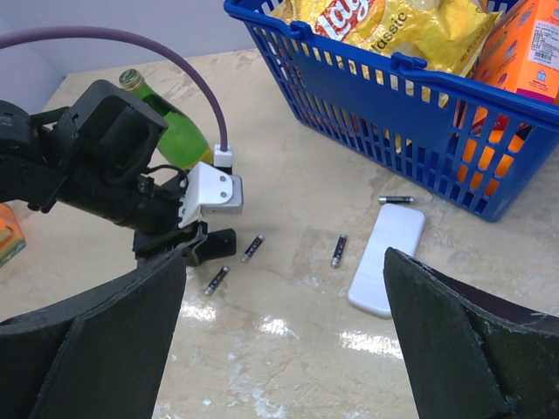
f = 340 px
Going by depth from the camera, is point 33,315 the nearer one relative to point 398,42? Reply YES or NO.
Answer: YES
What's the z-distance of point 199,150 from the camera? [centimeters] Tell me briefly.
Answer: It's about 51.7 centimeters away.
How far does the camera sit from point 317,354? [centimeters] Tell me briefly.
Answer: About 37.6 centimeters from the camera.
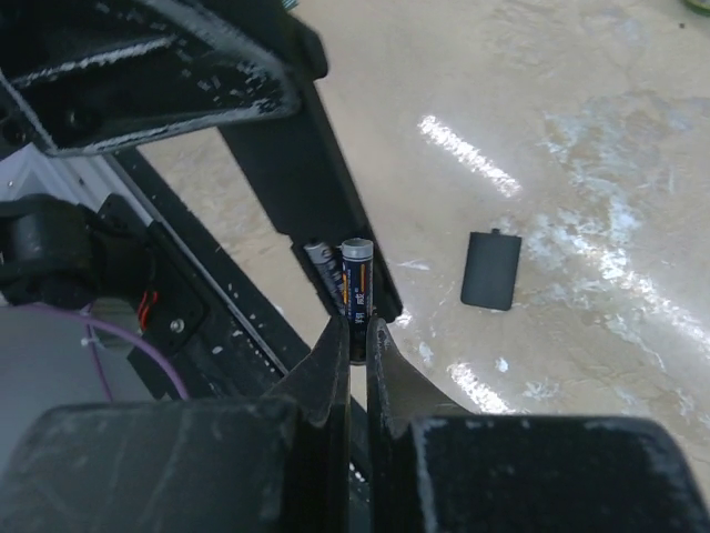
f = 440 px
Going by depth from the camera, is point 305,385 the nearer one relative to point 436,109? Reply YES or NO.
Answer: YES
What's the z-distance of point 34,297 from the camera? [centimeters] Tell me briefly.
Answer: It's about 34.6 centimeters away.
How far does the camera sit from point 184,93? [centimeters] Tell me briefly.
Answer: About 12.5 centimeters from the camera.
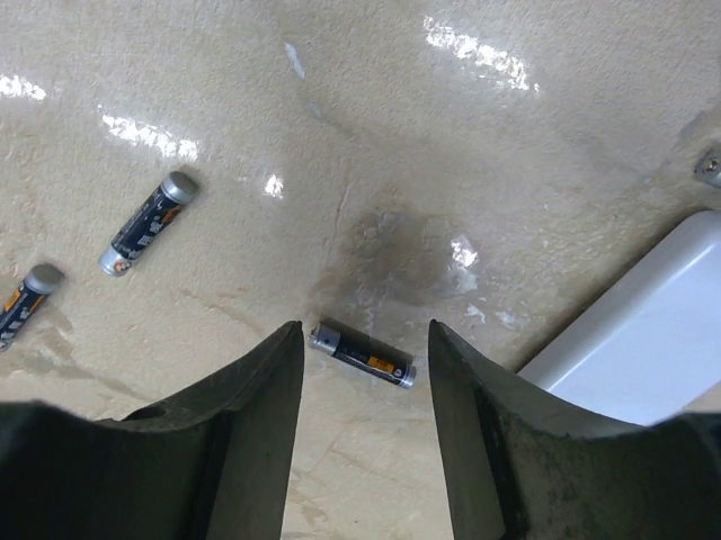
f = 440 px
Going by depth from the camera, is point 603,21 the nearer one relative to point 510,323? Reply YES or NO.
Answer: YES
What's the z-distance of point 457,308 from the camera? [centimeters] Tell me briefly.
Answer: It's about 16.3 centimeters away.
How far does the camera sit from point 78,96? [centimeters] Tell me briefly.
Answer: About 12.9 centimeters from the camera.
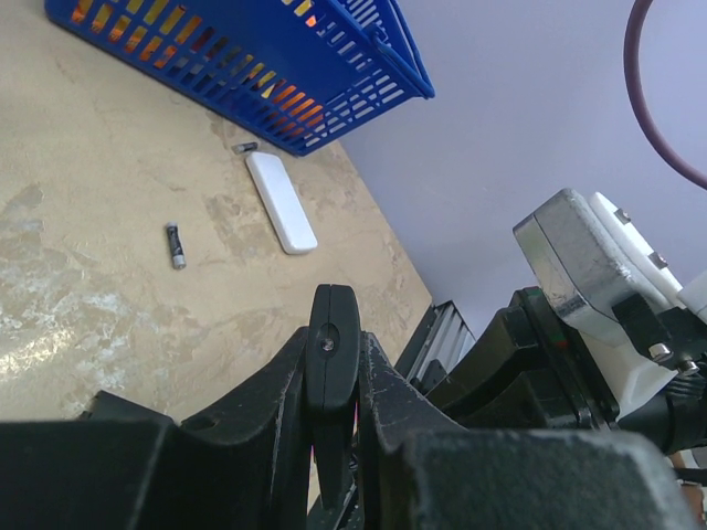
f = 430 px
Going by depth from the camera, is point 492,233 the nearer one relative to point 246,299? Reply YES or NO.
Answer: NO
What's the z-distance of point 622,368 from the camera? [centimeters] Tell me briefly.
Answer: It's about 14.5 centimeters away.
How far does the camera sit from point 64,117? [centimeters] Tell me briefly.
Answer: About 34.8 centimeters from the camera.
